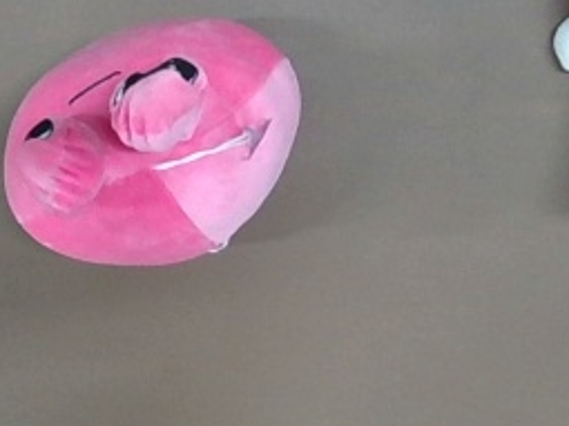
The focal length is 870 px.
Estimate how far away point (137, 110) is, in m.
0.413
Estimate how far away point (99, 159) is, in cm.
44.1
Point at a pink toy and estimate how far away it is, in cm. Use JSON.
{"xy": [148, 146], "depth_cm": 42.1}
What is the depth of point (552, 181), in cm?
61.7
